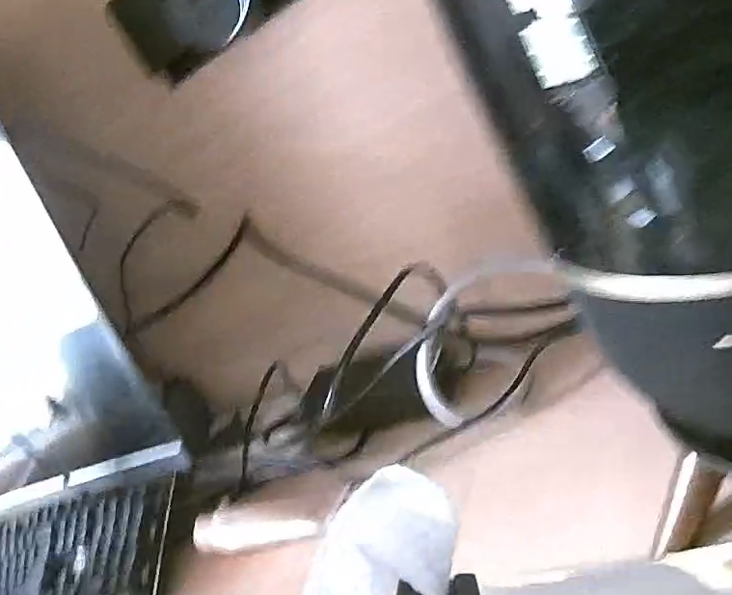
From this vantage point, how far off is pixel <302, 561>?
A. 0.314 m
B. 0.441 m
B
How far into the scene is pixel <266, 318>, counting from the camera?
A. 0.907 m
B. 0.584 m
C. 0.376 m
B
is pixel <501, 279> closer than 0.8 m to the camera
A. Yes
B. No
A
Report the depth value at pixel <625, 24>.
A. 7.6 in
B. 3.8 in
A
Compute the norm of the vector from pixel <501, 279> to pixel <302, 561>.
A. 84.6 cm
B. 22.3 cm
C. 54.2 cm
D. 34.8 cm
B
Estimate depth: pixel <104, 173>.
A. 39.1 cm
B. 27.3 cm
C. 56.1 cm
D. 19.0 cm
C
